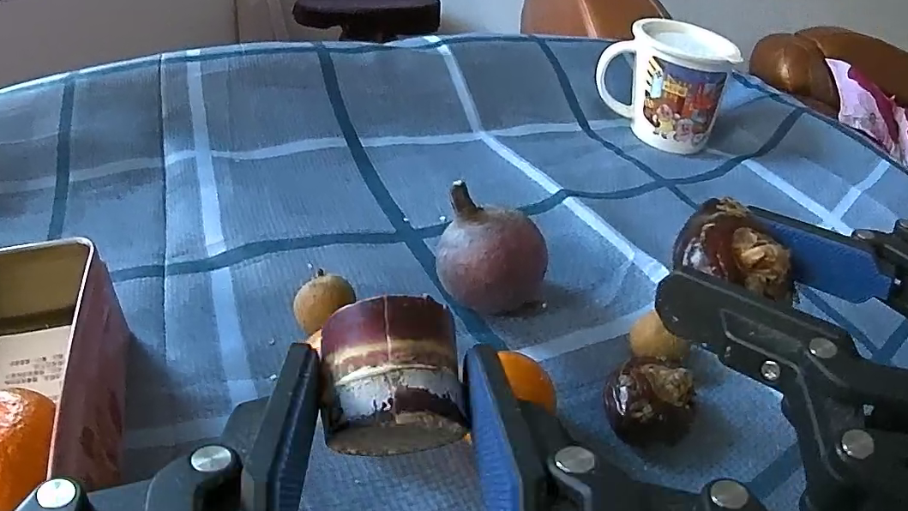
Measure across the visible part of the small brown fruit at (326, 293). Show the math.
Real size ≈ 2.5 cm
Opposite edges: (296, 318), (344, 279)
Size in pixels = √((344 − 296)² + (318 − 279)²) = 62 px
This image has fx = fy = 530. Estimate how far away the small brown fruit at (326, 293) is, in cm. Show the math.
Depth = focal length × real size ÷ size in pixels = 530 × 2.5 ÷ 62 = 21.4 cm
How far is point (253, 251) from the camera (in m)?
0.26
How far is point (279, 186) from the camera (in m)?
0.31
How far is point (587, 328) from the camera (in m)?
0.22
